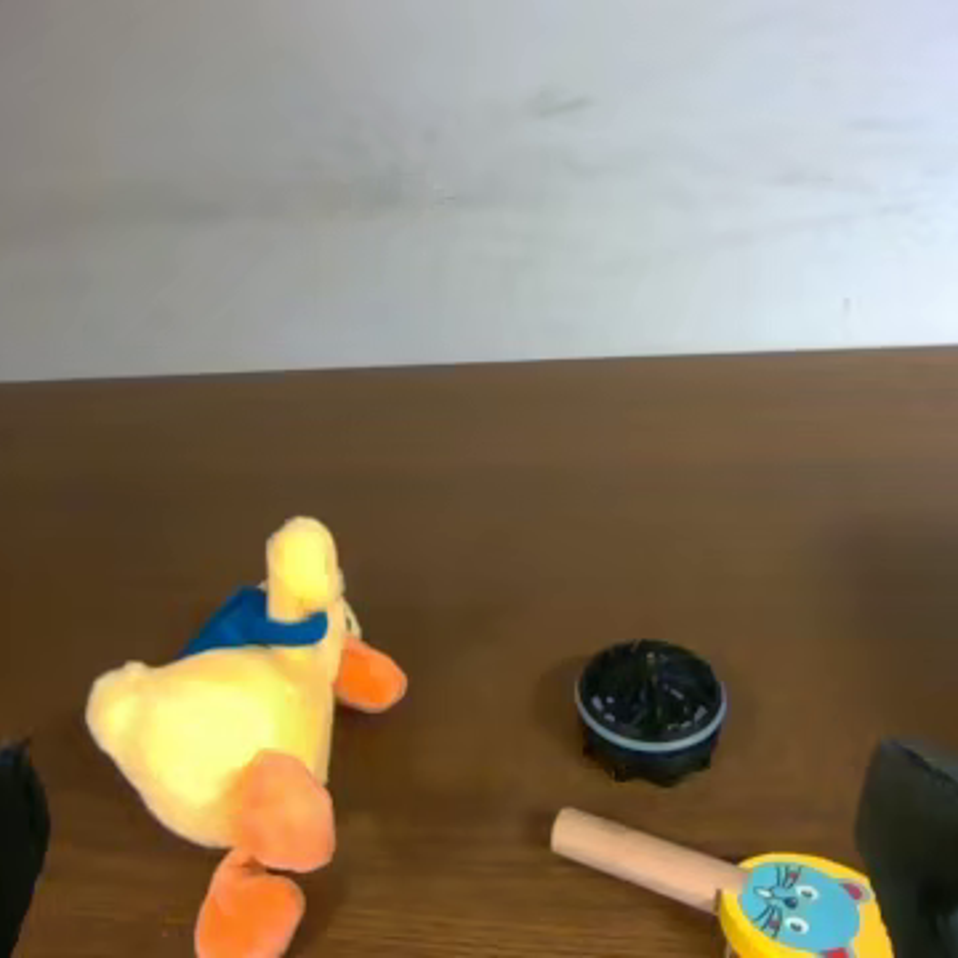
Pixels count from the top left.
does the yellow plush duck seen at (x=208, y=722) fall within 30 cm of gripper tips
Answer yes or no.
Yes.
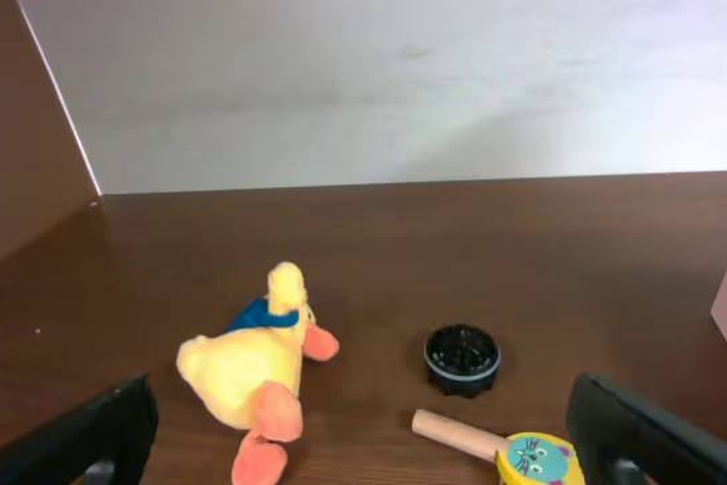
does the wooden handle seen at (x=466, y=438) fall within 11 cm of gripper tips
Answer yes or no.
No.
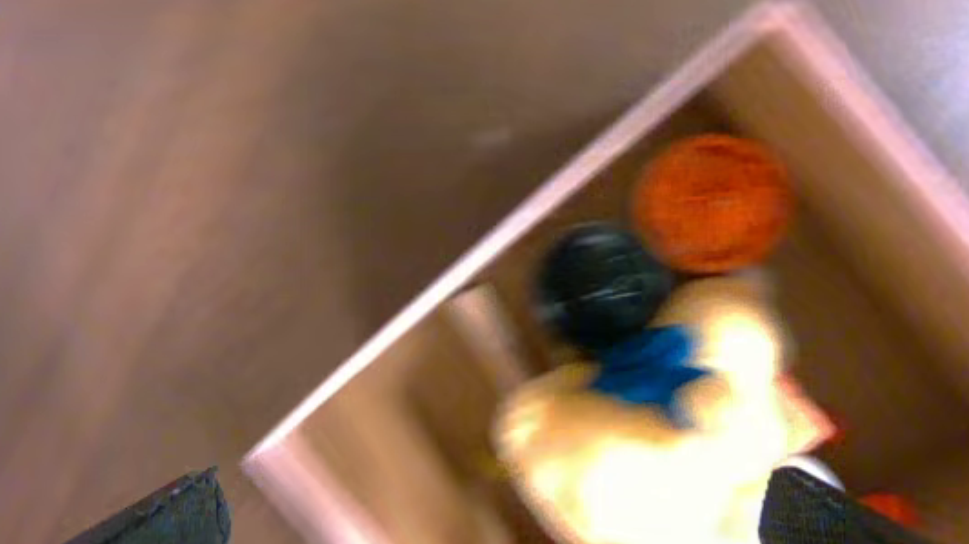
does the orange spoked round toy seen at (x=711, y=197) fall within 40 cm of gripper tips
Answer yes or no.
Yes.
